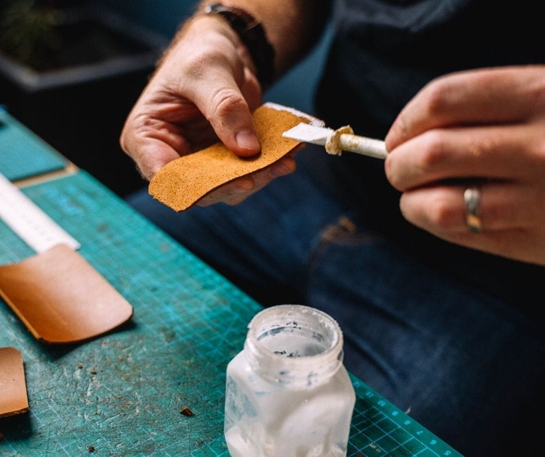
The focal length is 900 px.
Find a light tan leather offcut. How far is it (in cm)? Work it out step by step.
Pixel: (224, 160)
Opposite edges: (154, 198), (311, 116)
Apparent size = √((311 - 154)² + (198 - 116)²) = 177 px
Physical size ≈ 9.6 cm
Depth = focal length × physical size / apparent size = 900 × 9.6 / 177 = 48.8 cm
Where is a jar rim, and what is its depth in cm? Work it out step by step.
Pixel: (298, 314)
Opposite edges: (249, 324), (341, 351)
Apparent size = √((341 - 249)² + (351 - 324)²) = 96 px
Physical size ≈ 4.3 cm
Depth = focal length × physical size / apparent size = 900 × 4.3 / 96 = 40.3 cm
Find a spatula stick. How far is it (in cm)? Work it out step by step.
Pixel: (362, 145)
Opposite edges: (338, 139), (387, 152)
Apparent size = √((387 - 338)² + (152 - 139)²) = 51 px
Physical size ≈ 2.5 cm
Depth = focal length × physical size / apparent size = 900 × 2.5 / 51 = 44.1 cm
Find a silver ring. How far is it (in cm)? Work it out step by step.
Pixel: (473, 209)
Opposite edges: (471, 186), (474, 232)
Apparent size = √((474 - 471)² + (232 - 186)²) = 46 px
Physical size ≈ 2.1 cm
Depth = focal length × physical size / apparent size = 900 × 2.1 / 46 = 41.1 cm
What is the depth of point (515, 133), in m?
0.388
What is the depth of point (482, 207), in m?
0.397
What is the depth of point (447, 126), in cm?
40.2
